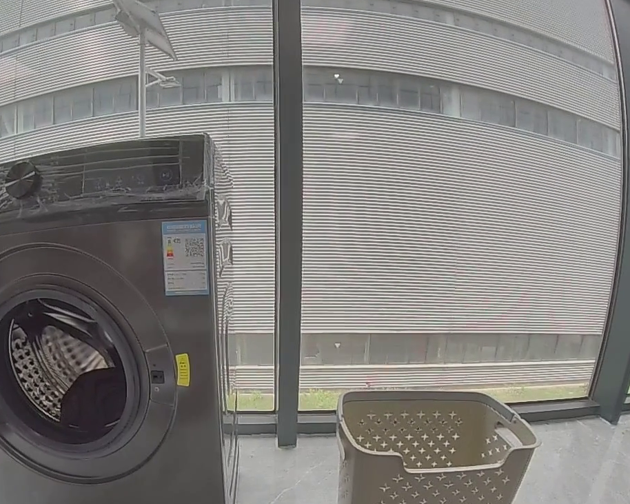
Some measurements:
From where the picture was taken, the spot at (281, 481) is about 86.1 centimetres away.
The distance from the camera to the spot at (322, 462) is 96.7 centimetres.
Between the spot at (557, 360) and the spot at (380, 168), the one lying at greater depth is the spot at (557, 360).
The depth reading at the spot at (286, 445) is 105.6 centimetres.
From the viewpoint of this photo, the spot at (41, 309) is 49.8 centimetres away.
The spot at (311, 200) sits 113.6 centimetres from the camera.
